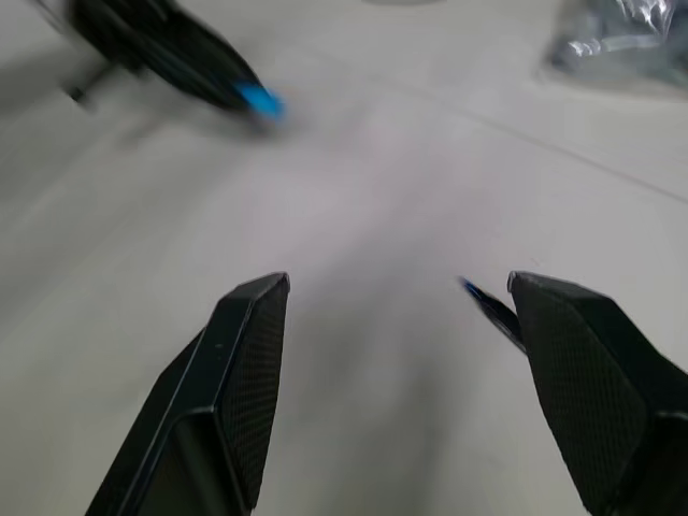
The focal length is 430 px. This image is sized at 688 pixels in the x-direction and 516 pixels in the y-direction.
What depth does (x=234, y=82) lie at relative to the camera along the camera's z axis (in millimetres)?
257

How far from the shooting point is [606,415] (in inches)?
2.50

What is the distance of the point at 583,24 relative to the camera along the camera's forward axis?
0.36m

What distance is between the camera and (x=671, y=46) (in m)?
0.32

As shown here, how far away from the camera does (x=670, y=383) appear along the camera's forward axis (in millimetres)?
58

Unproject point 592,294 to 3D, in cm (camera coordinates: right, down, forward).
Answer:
(4.6, 0.7, 7.6)

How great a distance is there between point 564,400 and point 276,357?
0.179 feet

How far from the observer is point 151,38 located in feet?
0.78

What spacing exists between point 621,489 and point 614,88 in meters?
0.39

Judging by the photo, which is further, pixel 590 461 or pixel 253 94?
pixel 253 94

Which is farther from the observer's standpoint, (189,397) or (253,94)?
(253,94)

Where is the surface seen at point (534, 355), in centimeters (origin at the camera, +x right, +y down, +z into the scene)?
(4.2, 2.1, 9.0)

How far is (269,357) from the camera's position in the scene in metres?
0.08

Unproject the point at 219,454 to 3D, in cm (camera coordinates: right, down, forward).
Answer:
(-1.7, 2.8, 6.0)

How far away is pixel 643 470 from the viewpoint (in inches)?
2.30

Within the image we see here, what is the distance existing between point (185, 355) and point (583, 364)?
0.07 meters

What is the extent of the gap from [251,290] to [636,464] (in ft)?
0.22

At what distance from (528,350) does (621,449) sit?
0.113 ft

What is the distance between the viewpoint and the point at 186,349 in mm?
67

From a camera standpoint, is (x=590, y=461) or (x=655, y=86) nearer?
(x=590, y=461)

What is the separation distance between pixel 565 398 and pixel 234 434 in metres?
0.06
